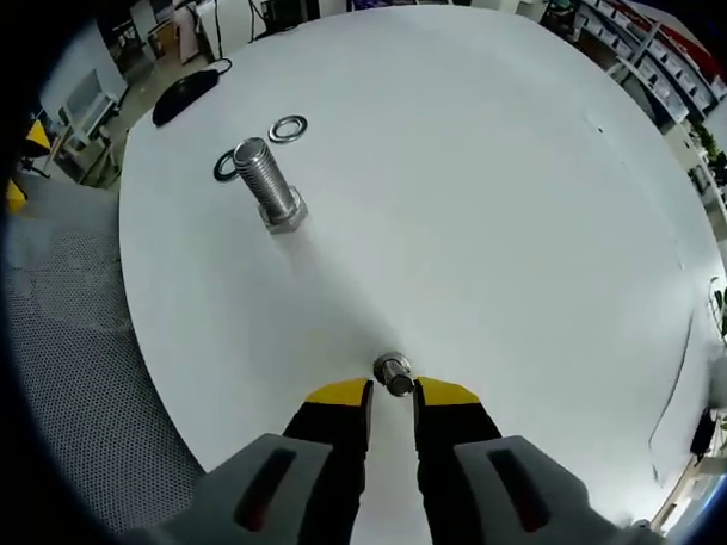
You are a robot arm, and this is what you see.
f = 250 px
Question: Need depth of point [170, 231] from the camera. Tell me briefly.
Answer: Point [170, 231] lies at roughly 16.9 cm from the camera.

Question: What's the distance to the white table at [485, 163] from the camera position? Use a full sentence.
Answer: Relative to the camera, the white table at [485, 163] sits at a depth of 17.3 cm.

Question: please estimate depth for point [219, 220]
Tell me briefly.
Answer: Along the camera's viewing axis, point [219, 220] is 16.8 cm out.

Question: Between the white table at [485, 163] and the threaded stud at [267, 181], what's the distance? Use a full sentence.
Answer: The white table at [485, 163] and the threaded stud at [267, 181] sit about 16.2 cm from each other.

